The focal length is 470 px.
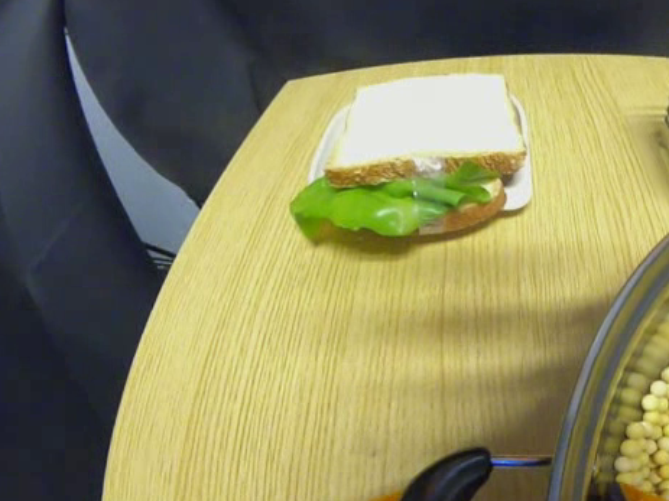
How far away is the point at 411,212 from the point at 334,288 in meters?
0.060

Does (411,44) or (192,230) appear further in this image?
(411,44)

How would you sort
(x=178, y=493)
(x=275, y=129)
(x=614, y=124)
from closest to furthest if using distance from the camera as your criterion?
(x=178, y=493) → (x=614, y=124) → (x=275, y=129)

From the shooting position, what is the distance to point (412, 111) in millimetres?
267

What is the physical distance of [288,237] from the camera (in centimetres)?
28.5

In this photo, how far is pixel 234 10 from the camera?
535mm

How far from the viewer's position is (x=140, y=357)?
25.5 centimetres

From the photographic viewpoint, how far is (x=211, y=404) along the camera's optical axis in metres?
0.218

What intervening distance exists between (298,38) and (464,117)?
0.380 meters

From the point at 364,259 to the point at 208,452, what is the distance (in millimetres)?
141

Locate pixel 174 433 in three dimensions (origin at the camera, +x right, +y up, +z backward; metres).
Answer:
(-0.091, -0.100, -0.214)

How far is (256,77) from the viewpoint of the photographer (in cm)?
61.9

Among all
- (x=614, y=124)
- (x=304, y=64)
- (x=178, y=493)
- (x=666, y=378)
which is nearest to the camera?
(x=666, y=378)

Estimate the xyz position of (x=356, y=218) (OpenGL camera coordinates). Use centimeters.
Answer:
(1.0, 1.8, -23.2)

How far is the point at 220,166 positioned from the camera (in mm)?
624

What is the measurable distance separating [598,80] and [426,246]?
0.240 m

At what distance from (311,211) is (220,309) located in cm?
8.2

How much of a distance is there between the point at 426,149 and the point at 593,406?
171mm

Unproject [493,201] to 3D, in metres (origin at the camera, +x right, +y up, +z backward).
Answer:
(0.080, 0.029, -0.226)

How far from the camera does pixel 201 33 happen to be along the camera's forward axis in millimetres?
536

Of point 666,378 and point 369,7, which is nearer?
point 666,378

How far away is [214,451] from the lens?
0.656ft

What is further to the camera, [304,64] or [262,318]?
[304,64]
